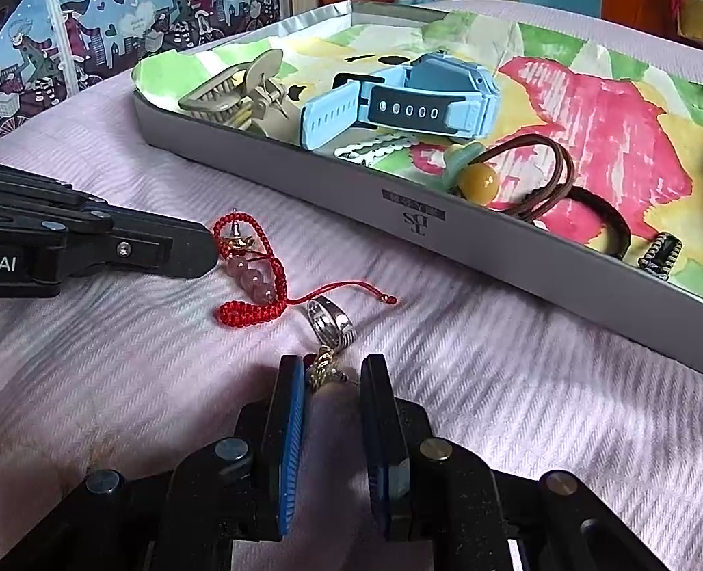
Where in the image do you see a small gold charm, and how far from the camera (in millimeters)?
(323, 370), 122 millimeters

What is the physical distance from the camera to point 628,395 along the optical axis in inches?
4.62

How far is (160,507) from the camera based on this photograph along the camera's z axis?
0.213 ft

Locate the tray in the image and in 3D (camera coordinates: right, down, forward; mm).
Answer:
[528, 249], at (57, -11, 126)

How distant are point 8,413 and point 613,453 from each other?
0.596ft

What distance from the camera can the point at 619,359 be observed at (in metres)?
0.12

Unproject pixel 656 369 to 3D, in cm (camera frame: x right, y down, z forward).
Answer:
(10.6, 3.1, 11.6)

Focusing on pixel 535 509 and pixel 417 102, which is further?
pixel 417 102

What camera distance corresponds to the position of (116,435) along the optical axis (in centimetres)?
9.5

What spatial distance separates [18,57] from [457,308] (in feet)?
2.84

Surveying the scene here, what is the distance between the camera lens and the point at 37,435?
88 mm

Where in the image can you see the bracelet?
[248, 277]

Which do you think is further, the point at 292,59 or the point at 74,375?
the point at 292,59

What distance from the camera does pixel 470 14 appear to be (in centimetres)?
28.9

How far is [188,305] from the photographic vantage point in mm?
135

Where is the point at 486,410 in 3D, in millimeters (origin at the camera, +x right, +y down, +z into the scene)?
(38, 36, 111)

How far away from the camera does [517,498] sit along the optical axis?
0.232 ft

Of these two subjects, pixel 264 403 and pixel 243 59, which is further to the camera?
pixel 243 59

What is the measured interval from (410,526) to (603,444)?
0.07 m

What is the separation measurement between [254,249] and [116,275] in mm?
54

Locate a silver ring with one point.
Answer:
(330, 324)
